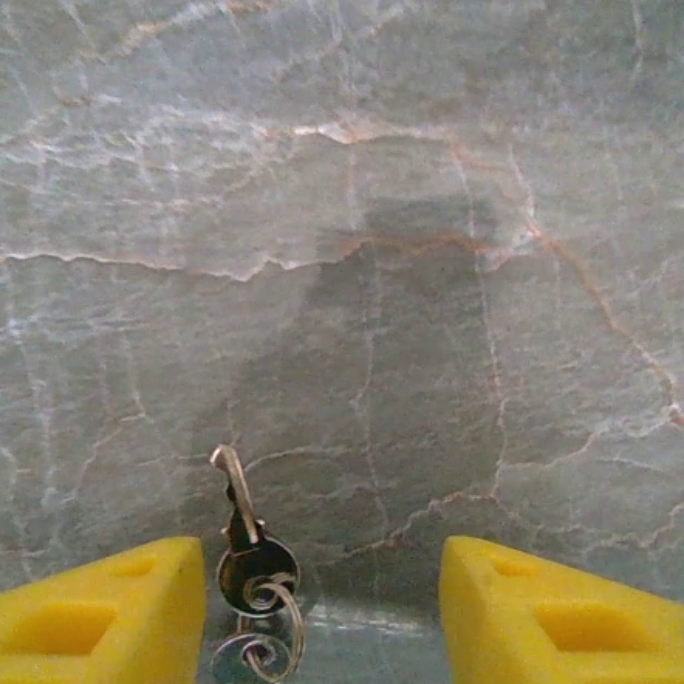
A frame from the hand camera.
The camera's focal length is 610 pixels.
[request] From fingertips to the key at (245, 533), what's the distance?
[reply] Around 0.7 inches
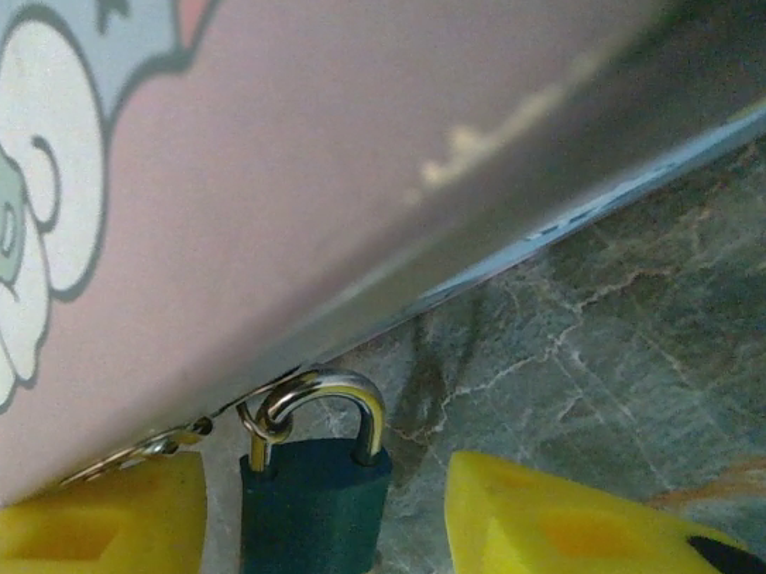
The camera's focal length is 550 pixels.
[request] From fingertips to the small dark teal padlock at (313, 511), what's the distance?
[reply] Around 0.3 inches
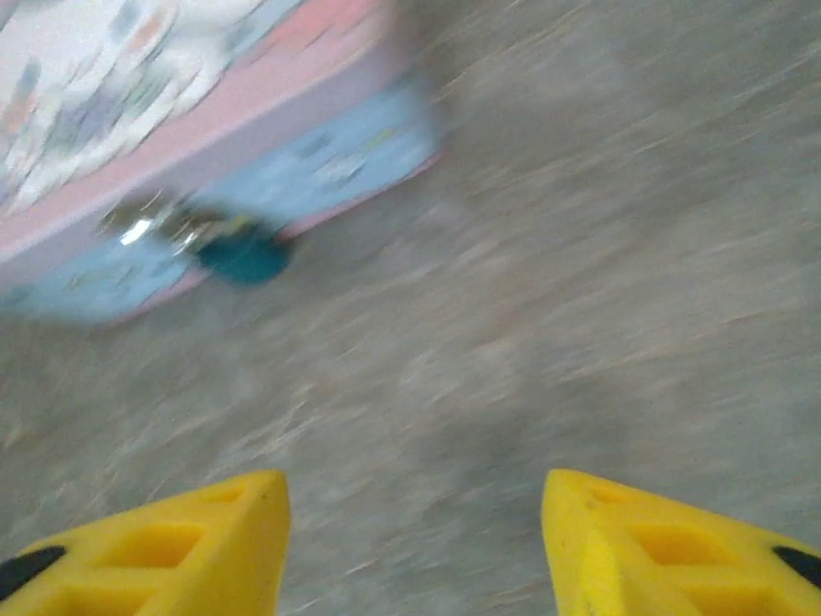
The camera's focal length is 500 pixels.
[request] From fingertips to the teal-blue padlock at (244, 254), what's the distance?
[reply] Around 4.5 inches
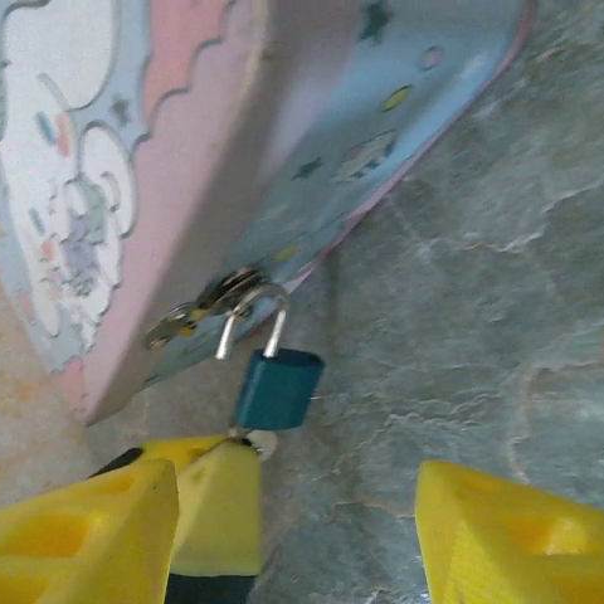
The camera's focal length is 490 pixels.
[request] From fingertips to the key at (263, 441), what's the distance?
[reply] Around 2.7 inches
